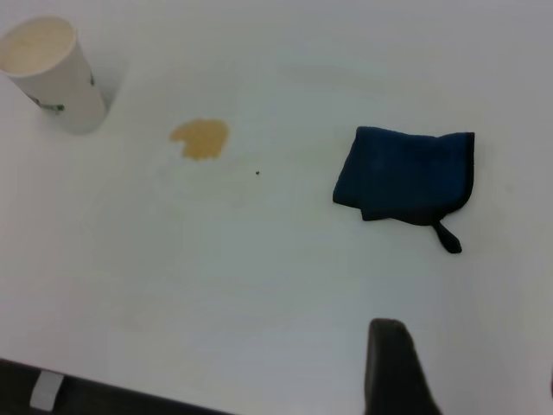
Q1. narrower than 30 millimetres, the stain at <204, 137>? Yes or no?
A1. no

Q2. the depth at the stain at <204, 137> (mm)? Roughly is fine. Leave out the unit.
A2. 621

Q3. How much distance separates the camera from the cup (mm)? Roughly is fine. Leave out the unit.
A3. 570

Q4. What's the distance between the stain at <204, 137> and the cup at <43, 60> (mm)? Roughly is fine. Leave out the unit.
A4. 189

